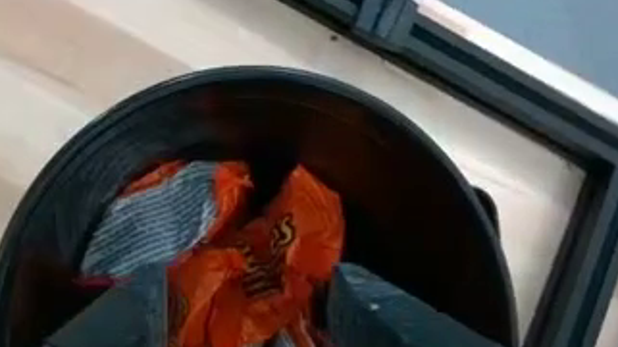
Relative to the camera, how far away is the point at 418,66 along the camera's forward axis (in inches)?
12.69

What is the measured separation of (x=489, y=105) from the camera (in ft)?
1.067

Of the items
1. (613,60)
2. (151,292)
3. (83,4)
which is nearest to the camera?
(151,292)

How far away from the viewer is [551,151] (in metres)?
0.337

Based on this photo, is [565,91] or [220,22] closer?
[220,22]

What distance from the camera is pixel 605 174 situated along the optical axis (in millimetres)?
329

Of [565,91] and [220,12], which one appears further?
[565,91]

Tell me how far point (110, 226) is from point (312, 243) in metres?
0.075

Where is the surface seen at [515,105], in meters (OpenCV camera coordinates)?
(0.095, -0.032, 0.317)

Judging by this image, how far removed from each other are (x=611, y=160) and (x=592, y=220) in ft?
0.099

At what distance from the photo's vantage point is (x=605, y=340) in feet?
1.065

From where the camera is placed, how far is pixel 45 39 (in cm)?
27.4

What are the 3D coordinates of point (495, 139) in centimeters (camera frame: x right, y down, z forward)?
(9.0, -1.6, 33.0)

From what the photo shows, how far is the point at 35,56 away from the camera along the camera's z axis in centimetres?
27.1

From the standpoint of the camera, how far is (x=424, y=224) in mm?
210

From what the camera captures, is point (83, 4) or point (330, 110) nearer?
point (330, 110)

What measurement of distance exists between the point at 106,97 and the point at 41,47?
38 millimetres

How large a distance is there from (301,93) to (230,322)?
99 millimetres

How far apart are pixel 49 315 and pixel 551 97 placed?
250 millimetres

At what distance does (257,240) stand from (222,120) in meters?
0.054

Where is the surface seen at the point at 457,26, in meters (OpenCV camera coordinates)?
(0.071, -0.073, 0.330)

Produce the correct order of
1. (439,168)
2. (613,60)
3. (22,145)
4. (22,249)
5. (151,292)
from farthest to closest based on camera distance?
(613,60) → (22,145) → (439,168) → (22,249) → (151,292)

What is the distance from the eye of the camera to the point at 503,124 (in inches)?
13.07
